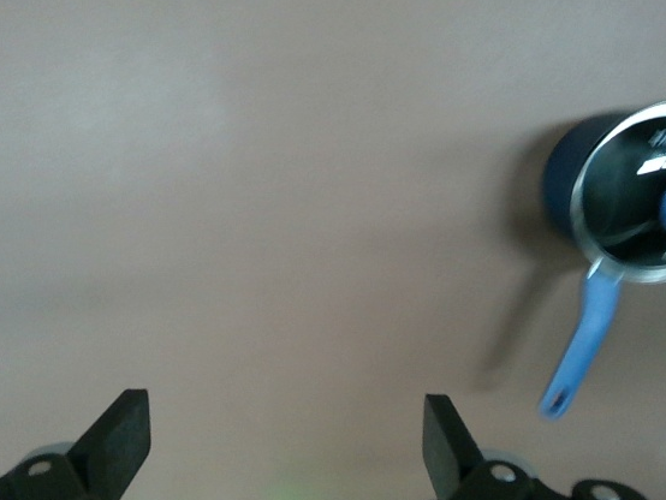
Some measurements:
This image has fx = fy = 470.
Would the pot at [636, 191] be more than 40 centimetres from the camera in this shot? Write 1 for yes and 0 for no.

1

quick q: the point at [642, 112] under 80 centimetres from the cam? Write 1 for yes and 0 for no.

1

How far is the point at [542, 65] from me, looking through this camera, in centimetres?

Roughly 50.9 centimetres.

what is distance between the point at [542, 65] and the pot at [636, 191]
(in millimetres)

Roughly 166 millimetres.

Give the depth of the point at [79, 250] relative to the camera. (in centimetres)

Roughly 55.3 centimetres.

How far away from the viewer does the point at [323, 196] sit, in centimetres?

Roughly 54.3 centimetres.

